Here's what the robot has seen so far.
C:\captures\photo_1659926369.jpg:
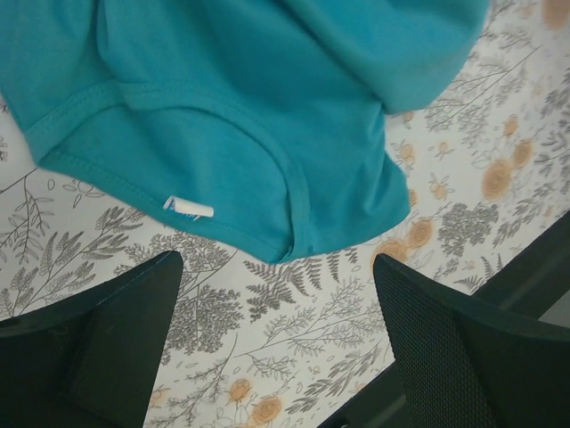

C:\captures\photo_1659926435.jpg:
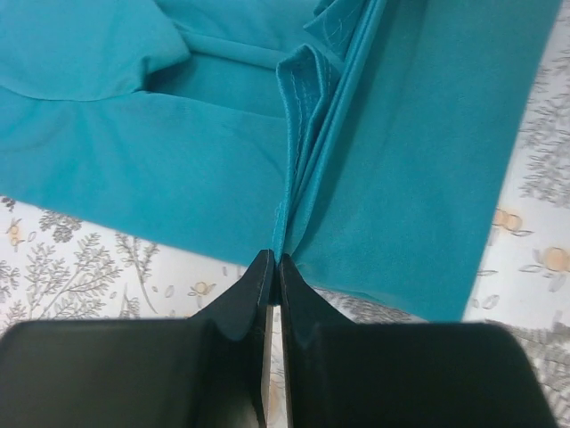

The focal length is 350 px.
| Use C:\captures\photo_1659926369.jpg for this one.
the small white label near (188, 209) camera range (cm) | 22.0 |
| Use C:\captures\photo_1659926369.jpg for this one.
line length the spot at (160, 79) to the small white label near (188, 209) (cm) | 7.7 |
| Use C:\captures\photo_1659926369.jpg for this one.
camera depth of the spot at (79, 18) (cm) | 16.7 |
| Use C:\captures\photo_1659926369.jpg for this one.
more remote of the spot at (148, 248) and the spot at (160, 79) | spot at (148, 248) |
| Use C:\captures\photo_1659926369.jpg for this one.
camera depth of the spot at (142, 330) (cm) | 10.9 |
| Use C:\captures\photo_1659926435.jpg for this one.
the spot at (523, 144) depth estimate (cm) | 19.6 |
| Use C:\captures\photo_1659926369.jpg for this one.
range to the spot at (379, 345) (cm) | 34.8 |
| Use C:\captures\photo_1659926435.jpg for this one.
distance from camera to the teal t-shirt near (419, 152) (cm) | 19.4 |
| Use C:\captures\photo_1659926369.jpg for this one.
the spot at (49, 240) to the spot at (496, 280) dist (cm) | 43.8 |
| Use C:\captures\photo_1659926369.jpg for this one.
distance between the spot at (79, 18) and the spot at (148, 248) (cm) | 13.4 |
